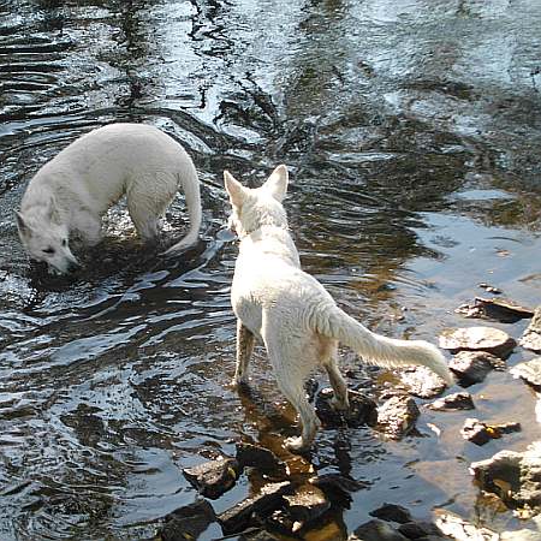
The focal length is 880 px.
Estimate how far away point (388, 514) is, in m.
4.715
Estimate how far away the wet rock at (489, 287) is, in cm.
694.9
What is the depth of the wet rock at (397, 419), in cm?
545.3
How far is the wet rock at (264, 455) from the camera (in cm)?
516.8
